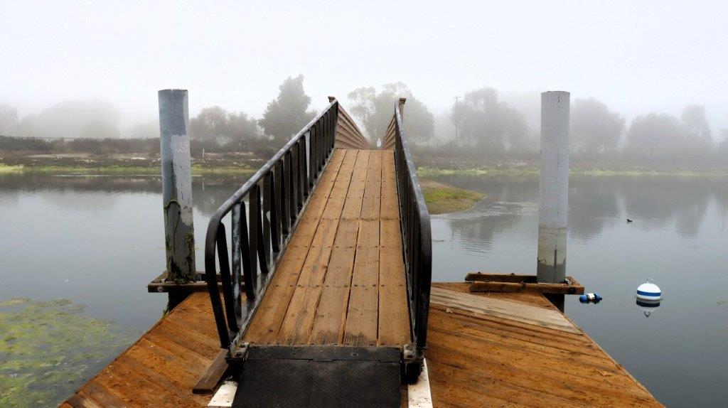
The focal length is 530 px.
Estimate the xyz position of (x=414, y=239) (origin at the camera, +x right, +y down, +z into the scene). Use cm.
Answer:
(35, 25, 366)

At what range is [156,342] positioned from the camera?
14.2 feet

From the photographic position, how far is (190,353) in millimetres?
4113

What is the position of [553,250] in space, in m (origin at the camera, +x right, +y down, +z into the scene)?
(2.22, 0.54, 6.19)

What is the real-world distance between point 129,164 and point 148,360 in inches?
2286

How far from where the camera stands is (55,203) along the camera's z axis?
29031 mm

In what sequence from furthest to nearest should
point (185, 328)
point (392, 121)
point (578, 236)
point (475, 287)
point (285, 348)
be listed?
1. point (578, 236)
2. point (392, 121)
3. point (475, 287)
4. point (185, 328)
5. point (285, 348)

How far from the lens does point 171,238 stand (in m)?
5.71

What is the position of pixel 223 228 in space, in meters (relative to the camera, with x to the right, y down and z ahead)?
(-0.81, 0.14, 3.06)

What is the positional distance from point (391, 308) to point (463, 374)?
659 millimetres

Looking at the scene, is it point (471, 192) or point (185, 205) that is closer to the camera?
point (185, 205)

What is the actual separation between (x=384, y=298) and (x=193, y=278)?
2717mm

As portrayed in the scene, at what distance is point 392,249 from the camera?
4.80 meters

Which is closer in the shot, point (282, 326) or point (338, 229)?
point (282, 326)

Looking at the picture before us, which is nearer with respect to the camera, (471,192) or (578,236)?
(578,236)

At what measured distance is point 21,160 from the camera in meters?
56.5

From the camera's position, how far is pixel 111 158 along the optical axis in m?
59.4

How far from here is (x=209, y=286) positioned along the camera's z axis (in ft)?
9.87

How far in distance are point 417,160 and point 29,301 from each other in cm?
5641

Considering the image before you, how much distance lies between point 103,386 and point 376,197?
12.2ft

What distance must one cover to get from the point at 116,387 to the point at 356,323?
1.70 metres

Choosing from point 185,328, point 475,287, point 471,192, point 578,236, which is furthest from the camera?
point 471,192

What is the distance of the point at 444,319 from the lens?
4.72m
